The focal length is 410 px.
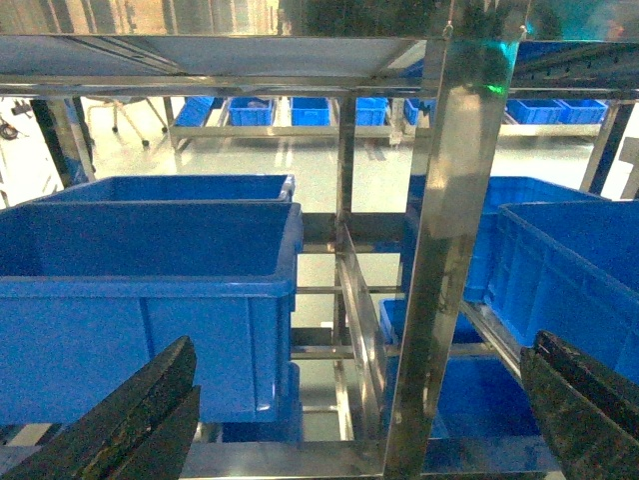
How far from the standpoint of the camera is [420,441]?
369mm

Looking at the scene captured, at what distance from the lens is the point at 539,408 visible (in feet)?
0.32

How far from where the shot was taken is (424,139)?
0.769 feet

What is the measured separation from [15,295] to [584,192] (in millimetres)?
969

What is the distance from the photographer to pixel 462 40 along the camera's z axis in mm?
196

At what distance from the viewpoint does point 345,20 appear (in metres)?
0.19

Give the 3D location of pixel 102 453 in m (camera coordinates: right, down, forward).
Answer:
(-0.038, 0.034, 0.066)

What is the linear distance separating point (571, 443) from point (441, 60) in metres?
0.18

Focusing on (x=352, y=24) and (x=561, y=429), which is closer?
(x=561, y=429)

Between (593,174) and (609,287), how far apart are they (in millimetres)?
791

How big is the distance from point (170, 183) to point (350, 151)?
1.483ft

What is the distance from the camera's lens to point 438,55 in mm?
207

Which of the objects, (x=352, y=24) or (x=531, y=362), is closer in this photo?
(x=531, y=362)

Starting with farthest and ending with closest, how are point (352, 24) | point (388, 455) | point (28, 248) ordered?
point (28, 248) > point (388, 455) > point (352, 24)

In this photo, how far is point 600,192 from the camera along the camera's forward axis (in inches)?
40.97

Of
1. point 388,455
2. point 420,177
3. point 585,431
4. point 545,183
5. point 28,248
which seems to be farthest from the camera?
point 545,183

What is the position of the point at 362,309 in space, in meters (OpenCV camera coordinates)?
(0.056, 0.098, 0.677)

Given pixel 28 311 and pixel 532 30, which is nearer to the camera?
pixel 532 30

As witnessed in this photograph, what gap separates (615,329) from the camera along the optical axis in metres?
0.38

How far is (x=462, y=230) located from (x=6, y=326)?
427 millimetres

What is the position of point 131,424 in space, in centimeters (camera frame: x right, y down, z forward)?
(-3.6, 3.1, 7.3)

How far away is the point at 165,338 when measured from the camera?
39.2cm

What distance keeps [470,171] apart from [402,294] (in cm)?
11.7
